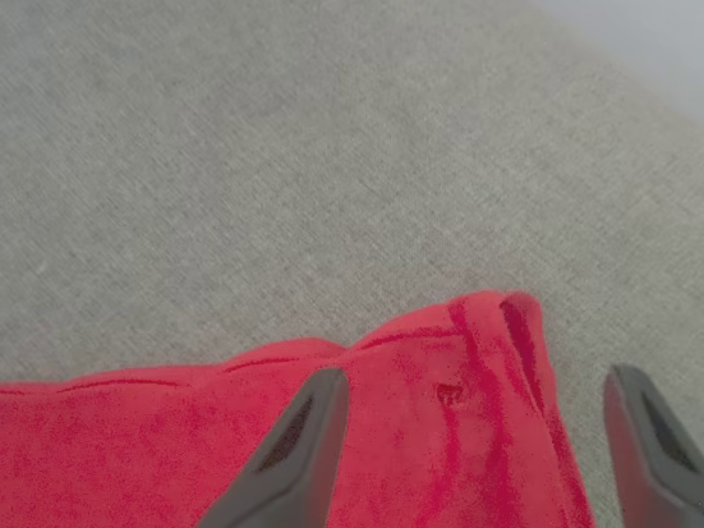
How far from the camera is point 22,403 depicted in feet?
0.713

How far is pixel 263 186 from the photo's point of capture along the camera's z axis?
0.835 ft

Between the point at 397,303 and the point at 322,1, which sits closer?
the point at 397,303

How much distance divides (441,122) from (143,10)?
0.482 feet

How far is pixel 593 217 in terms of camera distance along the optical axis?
0.245 metres

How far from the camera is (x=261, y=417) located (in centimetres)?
20.7

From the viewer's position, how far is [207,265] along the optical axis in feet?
0.782

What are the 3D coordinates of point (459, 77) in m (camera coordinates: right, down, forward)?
(0.049, -0.085, 0.283)

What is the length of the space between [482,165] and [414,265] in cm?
5.7

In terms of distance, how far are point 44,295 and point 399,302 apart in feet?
0.403

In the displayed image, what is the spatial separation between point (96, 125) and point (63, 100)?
2.1cm

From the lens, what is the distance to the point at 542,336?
21.7 cm

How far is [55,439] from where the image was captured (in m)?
0.212

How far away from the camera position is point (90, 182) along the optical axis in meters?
0.258

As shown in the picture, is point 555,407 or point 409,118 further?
point 409,118

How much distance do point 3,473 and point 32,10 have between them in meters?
0.206

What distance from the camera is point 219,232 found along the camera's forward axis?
245 millimetres

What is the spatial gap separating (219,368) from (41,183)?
0.349 feet

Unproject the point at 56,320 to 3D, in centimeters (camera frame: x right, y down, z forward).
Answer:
(-9.9, 1.9, 23.2)

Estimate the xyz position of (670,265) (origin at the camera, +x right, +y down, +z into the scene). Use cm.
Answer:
(12.7, 0.0, 23.4)
